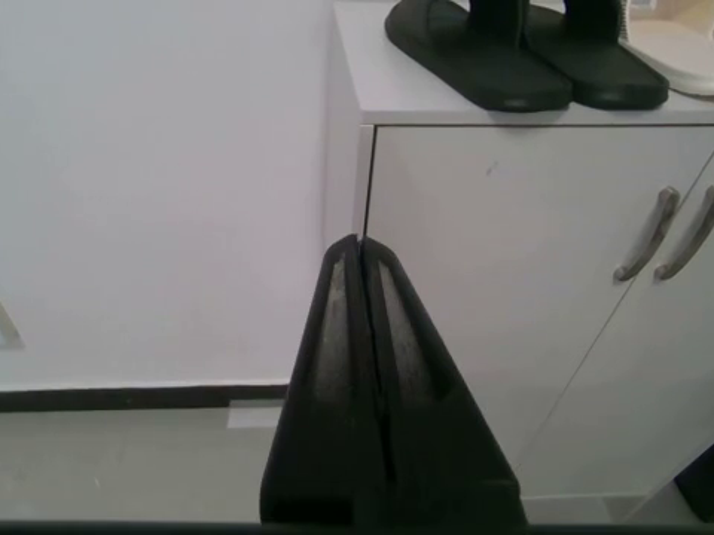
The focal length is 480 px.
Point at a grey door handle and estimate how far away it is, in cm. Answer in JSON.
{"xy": [667, 207], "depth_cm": 31.6}
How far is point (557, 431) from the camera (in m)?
0.523
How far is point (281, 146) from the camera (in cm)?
53.7
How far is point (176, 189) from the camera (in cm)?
57.1
